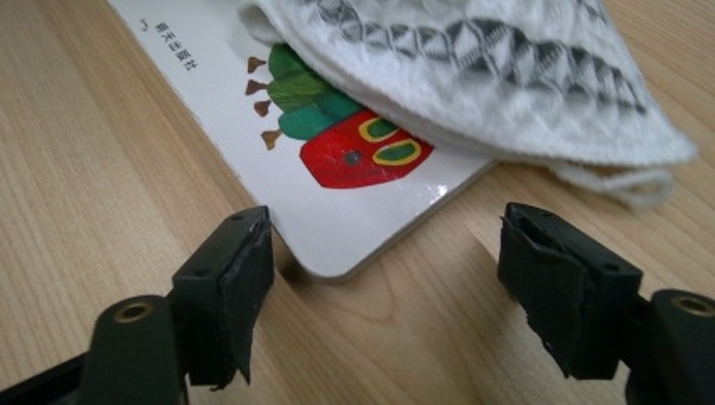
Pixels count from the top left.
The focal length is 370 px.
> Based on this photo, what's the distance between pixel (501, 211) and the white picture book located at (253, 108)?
83 mm.
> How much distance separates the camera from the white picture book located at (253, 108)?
114 mm.
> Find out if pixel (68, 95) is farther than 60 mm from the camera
Yes.
